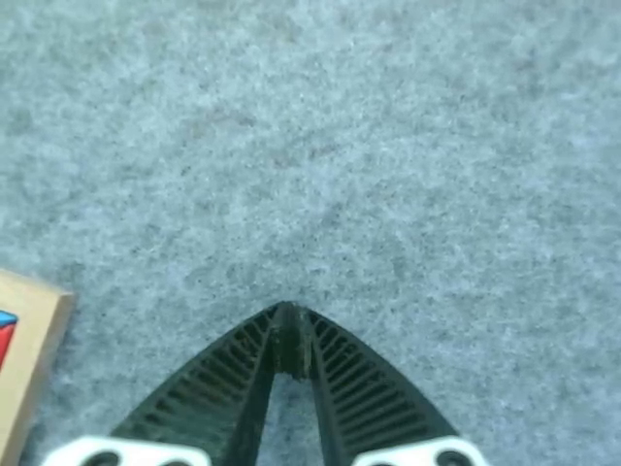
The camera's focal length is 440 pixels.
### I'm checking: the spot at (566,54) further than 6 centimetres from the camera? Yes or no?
Yes.

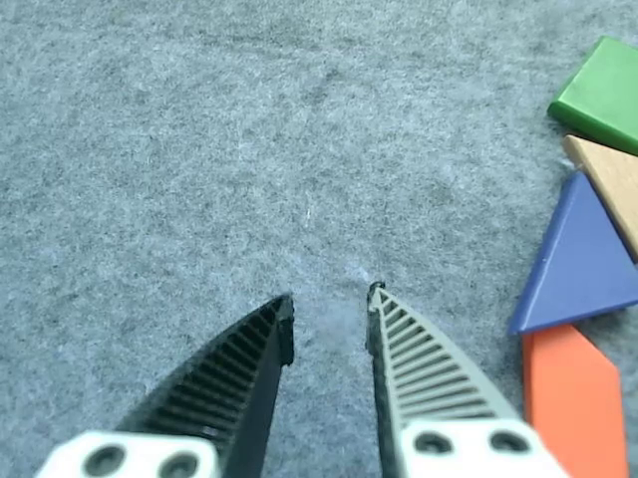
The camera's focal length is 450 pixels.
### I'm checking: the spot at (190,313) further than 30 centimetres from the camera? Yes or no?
No.

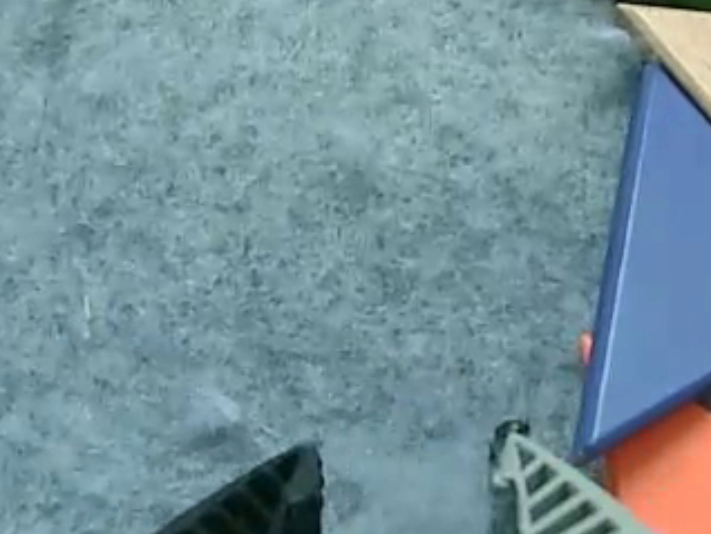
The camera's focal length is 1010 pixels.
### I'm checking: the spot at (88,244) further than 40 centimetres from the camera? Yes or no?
No.

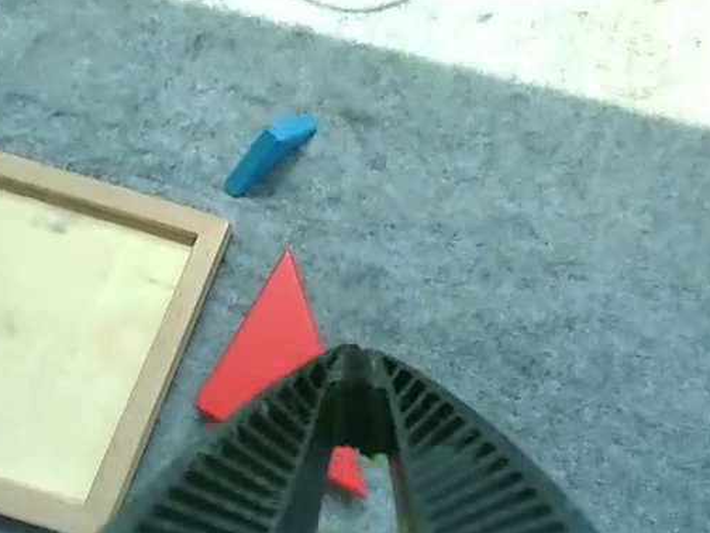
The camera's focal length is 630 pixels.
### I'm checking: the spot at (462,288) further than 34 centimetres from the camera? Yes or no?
No.

